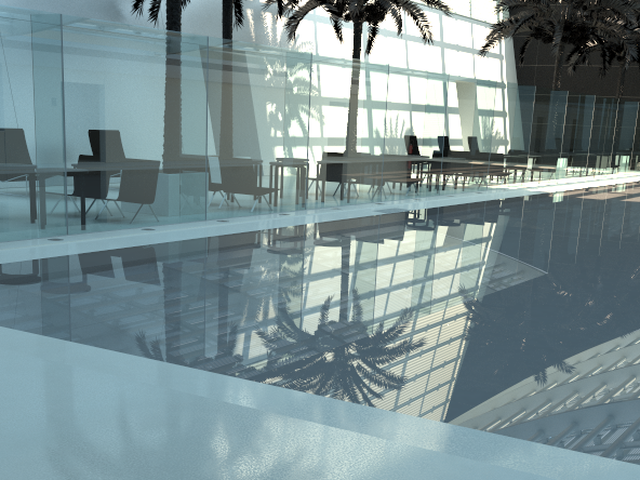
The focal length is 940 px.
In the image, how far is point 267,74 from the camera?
15616 millimetres

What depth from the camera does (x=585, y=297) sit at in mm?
9537

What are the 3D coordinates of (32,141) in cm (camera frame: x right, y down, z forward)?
(-344, -116, 1159)

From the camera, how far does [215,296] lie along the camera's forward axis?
28.6 ft

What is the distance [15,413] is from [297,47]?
2442 cm

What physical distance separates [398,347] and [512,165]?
19307 millimetres

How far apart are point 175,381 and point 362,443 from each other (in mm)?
1567

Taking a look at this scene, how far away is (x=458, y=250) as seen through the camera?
1279cm

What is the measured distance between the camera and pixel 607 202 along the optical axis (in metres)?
22.6

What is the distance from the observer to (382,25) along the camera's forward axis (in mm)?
33160

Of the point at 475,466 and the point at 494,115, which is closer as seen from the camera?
the point at 475,466

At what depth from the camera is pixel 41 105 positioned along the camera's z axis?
1166 cm

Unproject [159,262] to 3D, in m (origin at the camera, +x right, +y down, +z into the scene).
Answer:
(-1.80, 0.26, 10.62)

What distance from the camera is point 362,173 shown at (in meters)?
18.6

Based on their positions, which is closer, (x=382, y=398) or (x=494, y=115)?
(x=382, y=398)

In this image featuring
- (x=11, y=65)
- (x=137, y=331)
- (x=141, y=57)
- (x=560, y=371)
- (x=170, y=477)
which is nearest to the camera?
(x=170, y=477)

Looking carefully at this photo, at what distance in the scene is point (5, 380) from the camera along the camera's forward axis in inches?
218

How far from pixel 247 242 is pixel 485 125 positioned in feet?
40.8

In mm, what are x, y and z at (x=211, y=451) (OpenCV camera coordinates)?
(-528, 1021, 4480)

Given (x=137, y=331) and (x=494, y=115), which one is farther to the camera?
(x=494, y=115)

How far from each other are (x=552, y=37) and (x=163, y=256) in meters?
22.7

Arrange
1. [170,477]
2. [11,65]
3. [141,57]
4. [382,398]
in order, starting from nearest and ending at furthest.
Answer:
[170,477] < [382,398] < [11,65] < [141,57]

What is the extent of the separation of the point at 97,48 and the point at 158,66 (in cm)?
116
